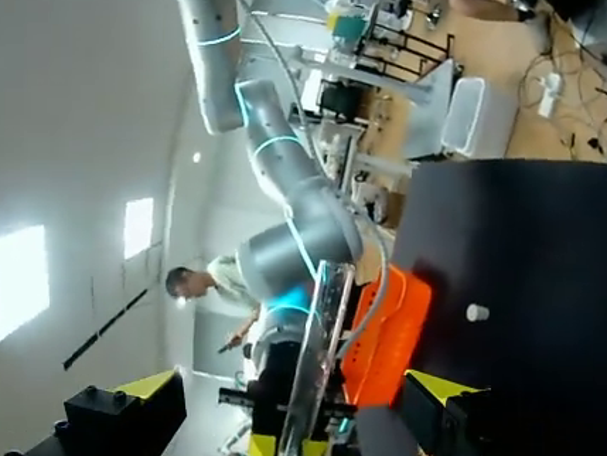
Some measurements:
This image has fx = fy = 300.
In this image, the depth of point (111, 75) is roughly 1.90 m.
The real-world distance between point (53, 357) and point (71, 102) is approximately 1.90 m.
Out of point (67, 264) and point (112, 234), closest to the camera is point (67, 264).
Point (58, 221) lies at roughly 1.65 m from the camera.
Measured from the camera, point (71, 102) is 1.52 m away.
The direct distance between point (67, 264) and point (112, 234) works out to 0.72 m.
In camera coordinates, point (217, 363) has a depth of 5.86 m.
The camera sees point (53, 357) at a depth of 1.52 m.
